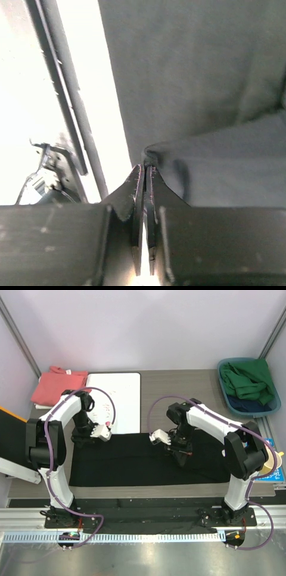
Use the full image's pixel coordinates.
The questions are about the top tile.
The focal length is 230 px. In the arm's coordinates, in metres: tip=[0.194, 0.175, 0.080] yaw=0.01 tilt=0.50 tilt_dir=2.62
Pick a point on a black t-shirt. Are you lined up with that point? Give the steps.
Black t-shirt: pixel (209, 77)
Spot straight below the gripper: (164, 144)
Offset right in the picture ≈ 0.018 m
Offset up in the picture ≈ 0.043 m
Picture right, in the arm's axes = (cos(yaw), sin(yaw)) = (cos(0.01), sin(0.01)) = (1.000, 0.010)
Picture up, in the arm's axes = (-sin(yaw), cos(yaw)) = (-0.010, 1.000)
Move = offset right × picture right + offset up × picture up = 0.018 × (1.000, 0.010) + 0.043 × (-0.010, 1.000) = (0.018, 0.043) m
New position = tip + move = (0.194, 0.175) + (0.018, 0.043) = (0.212, 0.218) m
Distance to move = √(0.018² + 0.043²) = 0.047 m
Lined up (within 0.02 m)? 0.047 ≥ 0.02, so no
